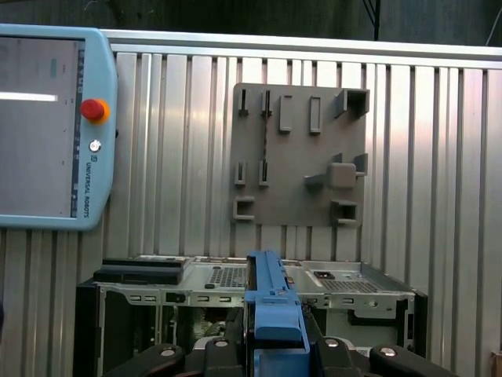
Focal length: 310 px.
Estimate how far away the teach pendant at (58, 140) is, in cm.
44.7
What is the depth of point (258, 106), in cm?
47.7
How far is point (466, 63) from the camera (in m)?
0.497
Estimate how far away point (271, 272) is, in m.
0.195
